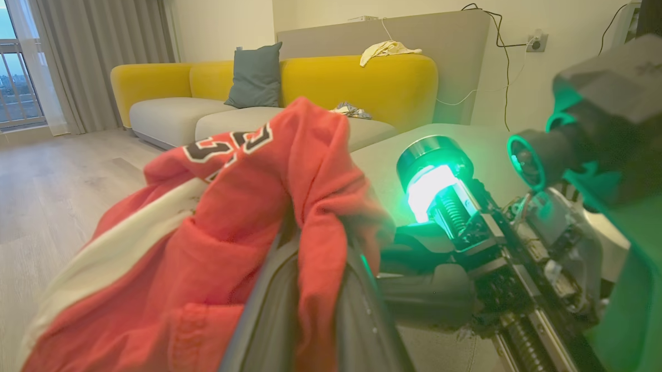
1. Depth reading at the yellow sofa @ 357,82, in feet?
5.0 ft
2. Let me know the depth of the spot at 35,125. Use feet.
8.6 ft
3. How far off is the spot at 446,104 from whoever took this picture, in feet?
5.2 ft
